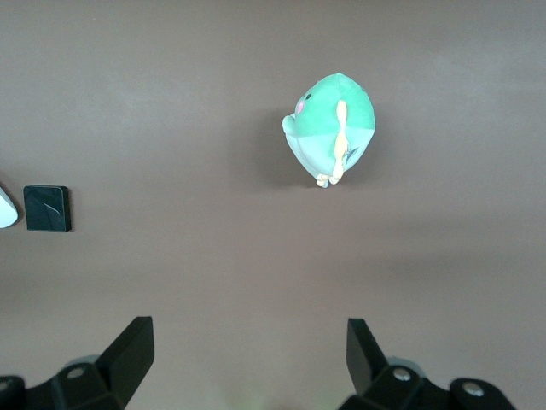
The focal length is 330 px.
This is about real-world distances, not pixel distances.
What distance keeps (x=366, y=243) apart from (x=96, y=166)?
507 mm

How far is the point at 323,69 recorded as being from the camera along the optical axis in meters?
0.552

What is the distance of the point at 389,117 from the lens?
1.851ft

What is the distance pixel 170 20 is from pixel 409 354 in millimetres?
749

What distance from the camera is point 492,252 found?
60.3 centimetres

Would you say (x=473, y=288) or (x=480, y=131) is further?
(x=473, y=288)

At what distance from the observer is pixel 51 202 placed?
58.7 cm

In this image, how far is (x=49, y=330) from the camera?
2.128 ft

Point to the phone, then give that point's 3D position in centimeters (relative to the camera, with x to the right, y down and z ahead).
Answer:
(47,208), at (-41.0, 0.5, 58.9)

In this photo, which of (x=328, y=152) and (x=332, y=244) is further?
(x=332, y=244)

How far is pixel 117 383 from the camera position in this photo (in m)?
0.117

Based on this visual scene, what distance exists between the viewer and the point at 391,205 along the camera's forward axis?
23.28 inches

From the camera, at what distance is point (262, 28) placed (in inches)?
21.34

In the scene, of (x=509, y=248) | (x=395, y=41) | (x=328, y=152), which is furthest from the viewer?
(x=509, y=248)

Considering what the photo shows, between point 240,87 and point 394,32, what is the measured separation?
27.0 centimetres

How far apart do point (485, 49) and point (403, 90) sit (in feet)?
0.480

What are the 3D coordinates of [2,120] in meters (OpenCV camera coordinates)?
(-0.480, -0.152, 0.577)

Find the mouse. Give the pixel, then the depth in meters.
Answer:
(6, 208), 0.590 meters

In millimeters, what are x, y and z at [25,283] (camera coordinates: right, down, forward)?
(-483, 148, 632)
